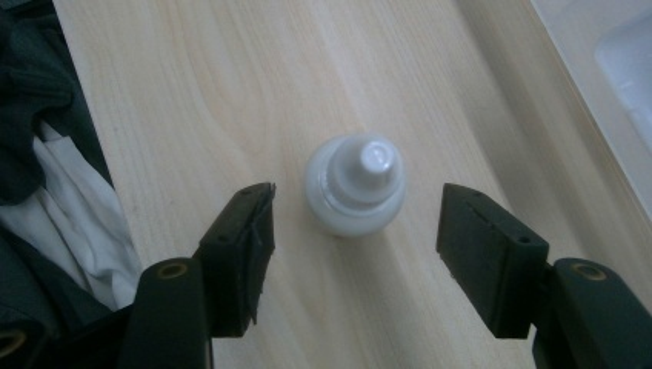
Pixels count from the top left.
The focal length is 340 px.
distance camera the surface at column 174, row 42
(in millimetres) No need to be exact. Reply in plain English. 153 millimetres, roughly.
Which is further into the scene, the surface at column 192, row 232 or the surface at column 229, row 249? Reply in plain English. That's the surface at column 192, row 232.
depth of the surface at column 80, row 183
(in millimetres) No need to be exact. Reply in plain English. Roughly 218 millimetres from the viewpoint.
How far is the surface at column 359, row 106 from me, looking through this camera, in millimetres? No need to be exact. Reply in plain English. That's 152 millimetres.
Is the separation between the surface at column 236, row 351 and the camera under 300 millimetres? yes
